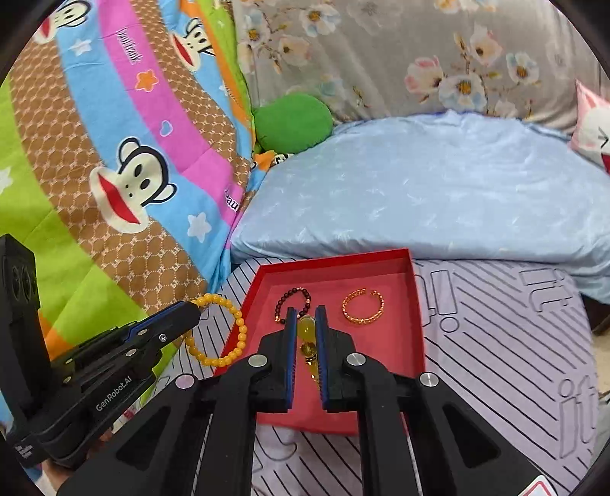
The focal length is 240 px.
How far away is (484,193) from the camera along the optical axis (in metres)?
0.360

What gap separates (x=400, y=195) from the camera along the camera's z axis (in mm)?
441

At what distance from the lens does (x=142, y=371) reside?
85mm

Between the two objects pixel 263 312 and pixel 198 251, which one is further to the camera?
pixel 198 251

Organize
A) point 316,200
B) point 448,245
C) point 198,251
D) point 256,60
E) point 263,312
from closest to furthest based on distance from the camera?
point 448,245, point 263,312, point 198,251, point 316,200, point 256,60

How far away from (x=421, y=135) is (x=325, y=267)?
654 millimetres

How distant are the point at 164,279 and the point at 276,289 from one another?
21.1cm

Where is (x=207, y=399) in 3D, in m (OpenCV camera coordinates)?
(-0.032, 0.046, 0.061)

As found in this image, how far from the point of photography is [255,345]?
0.327 meters

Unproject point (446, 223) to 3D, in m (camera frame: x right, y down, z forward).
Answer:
(0.234, -0.057, 0.343)

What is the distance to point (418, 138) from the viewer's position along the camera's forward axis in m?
0.663

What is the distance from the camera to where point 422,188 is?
43.4 cm

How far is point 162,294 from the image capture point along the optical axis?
37.0 cm

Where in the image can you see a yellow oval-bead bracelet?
(307,332)

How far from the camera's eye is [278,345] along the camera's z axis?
90mm

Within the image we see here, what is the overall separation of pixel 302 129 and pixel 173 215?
66.7cm

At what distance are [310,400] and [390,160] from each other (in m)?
0.590

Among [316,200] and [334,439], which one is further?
[316,200]
